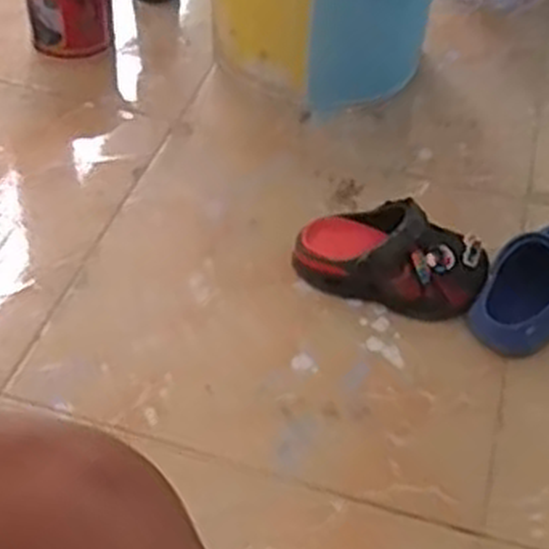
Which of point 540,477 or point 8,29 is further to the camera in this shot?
point 8,29

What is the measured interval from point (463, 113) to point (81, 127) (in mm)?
451

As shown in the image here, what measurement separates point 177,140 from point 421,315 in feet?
1.163

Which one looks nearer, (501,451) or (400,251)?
(501,451)

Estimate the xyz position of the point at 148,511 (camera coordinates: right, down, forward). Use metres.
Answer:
(-0.032, 0.061, 0.243)

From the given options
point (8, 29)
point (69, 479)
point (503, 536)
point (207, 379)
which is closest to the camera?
point (69, 479)

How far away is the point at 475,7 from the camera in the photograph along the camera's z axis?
4.169 feet

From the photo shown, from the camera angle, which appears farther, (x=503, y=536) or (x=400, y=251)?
(x=400, y=251)

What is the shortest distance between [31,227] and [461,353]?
1.429 feet

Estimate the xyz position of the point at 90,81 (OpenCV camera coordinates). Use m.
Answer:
(-0.222, -0.233, 1.096)

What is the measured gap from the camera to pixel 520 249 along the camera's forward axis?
84.2 centimetres

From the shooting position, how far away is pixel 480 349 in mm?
833

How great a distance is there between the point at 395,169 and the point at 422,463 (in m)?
0.376

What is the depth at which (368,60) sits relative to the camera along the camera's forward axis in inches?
40.99

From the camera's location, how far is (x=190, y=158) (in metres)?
1.002

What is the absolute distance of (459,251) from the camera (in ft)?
2.790

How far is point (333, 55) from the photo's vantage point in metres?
1.021

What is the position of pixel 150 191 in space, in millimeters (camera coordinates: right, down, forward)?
(-131, -87, 964)

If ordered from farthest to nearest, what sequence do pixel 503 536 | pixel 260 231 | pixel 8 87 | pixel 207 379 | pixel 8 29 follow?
pixel 8 29, pixel 8 87, pixel 260 231, pixel 207 379, pixel 503 536

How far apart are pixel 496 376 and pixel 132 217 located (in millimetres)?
390

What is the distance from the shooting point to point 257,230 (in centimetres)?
92.0

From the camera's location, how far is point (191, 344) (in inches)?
32.57

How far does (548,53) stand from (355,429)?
66.0cm
